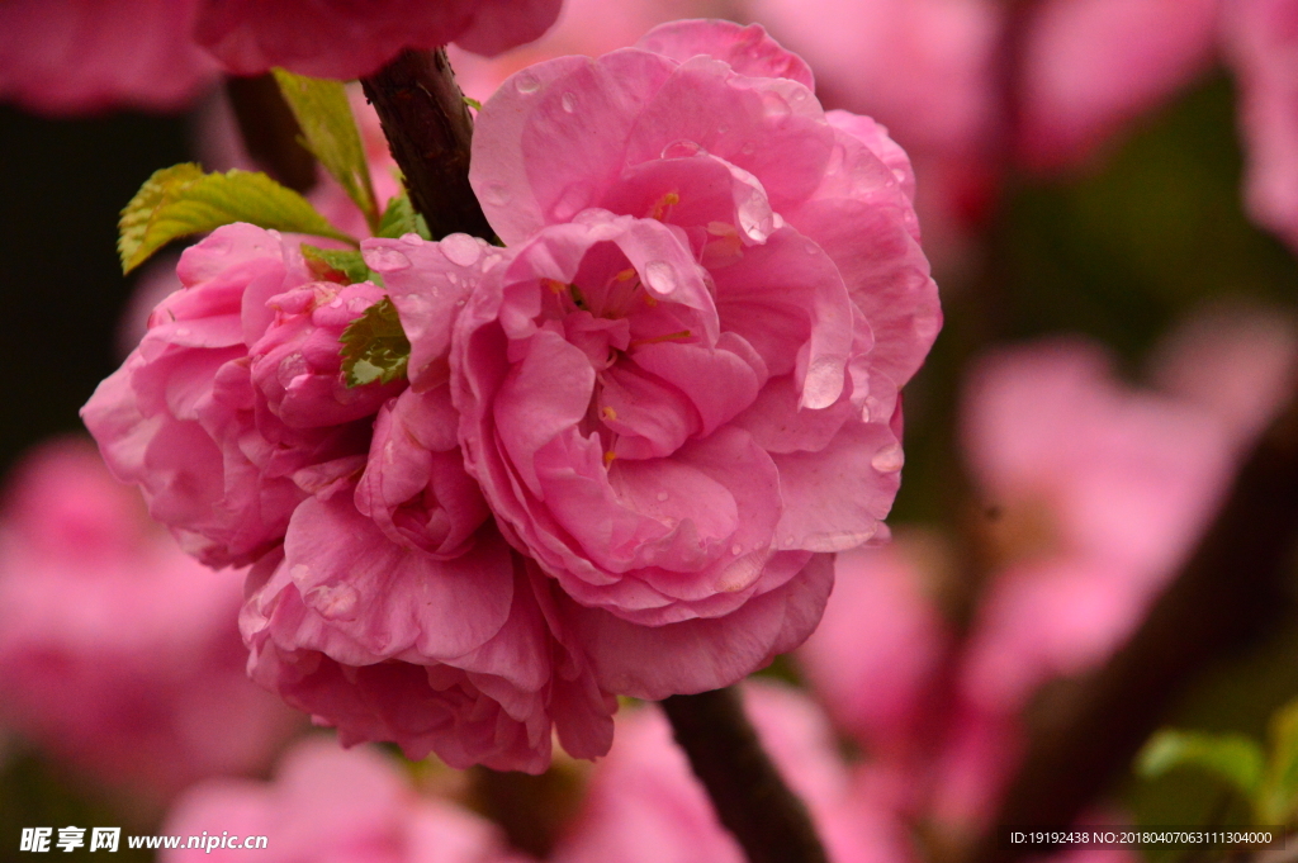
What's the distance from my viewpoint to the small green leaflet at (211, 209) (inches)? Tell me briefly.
The small green leaflet at (211, 209) sits about 4.5 in away.
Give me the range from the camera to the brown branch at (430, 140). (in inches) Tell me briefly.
About 4.3 in from the camera.
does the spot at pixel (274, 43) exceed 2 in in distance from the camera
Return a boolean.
true
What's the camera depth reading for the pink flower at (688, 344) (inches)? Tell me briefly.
Approximately 4.3 in.
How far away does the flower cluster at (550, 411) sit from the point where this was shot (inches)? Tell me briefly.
Estimated at 4.1 in.
